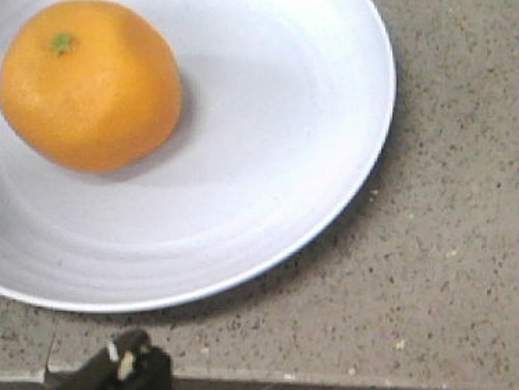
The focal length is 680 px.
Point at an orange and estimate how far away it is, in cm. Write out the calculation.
Pixel: (89, 84)
Endpoints: (31, 145), (150, 26)
Size in the image = sqrt((150 - 31)^2 + (145 - 26)^2) = 168 px
Real size ≈ 7.0 cm
Depth = focal length * real size / size in the image = 680 * 7.0 / 168 = 28.3 cm
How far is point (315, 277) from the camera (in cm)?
29.6
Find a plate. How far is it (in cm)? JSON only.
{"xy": [278, 39], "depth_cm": 35.5}
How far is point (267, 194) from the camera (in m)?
0.312
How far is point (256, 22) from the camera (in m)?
0.360
